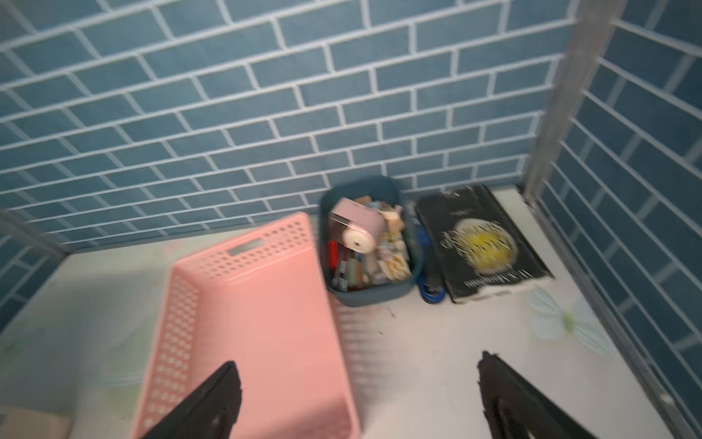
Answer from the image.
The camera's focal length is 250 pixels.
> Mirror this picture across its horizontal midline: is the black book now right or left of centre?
Right
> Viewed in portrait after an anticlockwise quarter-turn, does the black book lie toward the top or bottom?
Top
